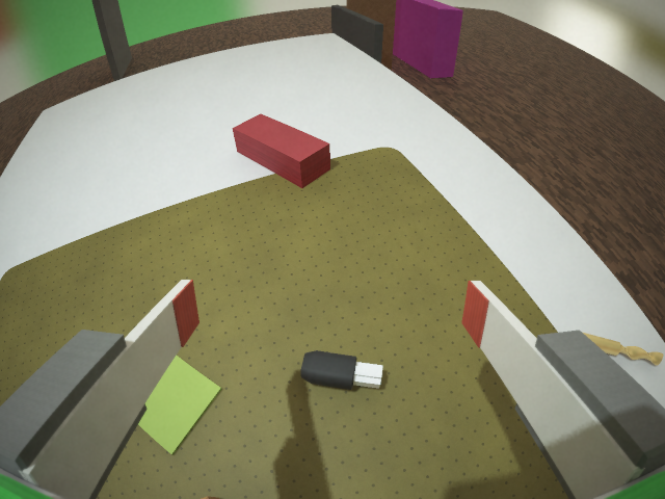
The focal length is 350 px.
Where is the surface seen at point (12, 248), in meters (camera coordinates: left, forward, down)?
(0.338, 0.267, -0.001)

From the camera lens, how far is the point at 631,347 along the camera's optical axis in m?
0.183

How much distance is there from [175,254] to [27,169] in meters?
0.355

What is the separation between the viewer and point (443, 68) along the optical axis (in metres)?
2.023

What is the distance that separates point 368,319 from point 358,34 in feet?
5.087

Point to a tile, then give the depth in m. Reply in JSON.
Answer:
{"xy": [178, 404], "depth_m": 0.179}

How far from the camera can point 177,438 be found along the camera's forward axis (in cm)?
16.5

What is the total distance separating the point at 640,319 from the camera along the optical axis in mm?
204

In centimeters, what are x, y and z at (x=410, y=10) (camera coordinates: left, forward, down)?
(-51.3, 195.2, -159.3)

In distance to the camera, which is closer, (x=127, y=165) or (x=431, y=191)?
(x=431, y=191)

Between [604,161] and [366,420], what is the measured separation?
2.052m

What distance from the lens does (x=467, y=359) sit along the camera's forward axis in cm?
19.8

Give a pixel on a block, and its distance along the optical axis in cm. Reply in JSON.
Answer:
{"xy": [283, 150], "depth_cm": 29.5}

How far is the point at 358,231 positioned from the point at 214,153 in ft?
0.612

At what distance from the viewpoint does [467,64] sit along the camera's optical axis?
90.68 inches

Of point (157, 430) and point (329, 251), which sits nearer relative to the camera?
point (157, 430)

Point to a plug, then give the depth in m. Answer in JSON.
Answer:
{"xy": [339, 370], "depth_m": 0.182}

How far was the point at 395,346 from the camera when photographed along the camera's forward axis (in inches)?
8.11

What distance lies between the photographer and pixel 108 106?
471 mm

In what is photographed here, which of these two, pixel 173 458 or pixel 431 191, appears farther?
pixel 431 191
